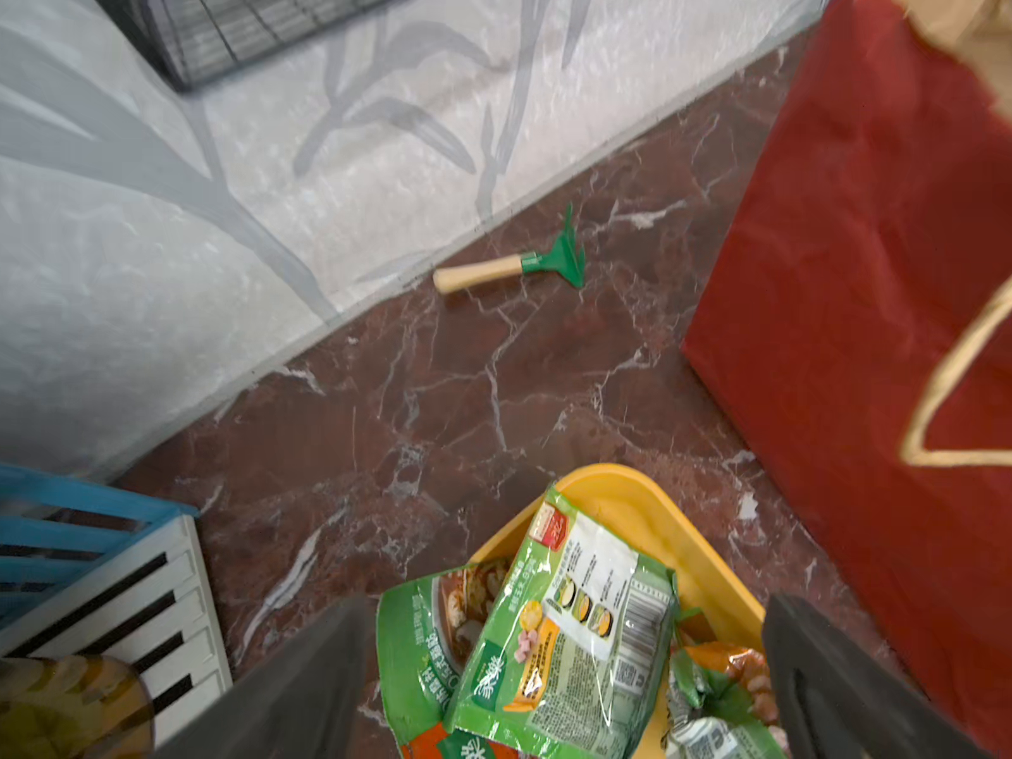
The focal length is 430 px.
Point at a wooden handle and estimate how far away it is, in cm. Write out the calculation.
Location: (512, 266)
Endpoints: (433, 283), (522, 266)
Span in the image = √((522 - 433)² + (283 - 266)²) = 91 px
Real span ≈ 8.9 cm
Distance = focal length × real span / span in the image = 430 × 8.9 / 91 = 42.1 cm
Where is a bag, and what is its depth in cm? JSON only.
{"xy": [879, 328], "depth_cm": 17.9}
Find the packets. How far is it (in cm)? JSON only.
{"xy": [552, 657], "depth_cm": 25.1}
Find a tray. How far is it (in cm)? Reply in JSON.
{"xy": [624, 493], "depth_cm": 30.7}
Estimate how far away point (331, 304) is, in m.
0.45
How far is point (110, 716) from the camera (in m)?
0.28
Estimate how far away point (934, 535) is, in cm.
20.3
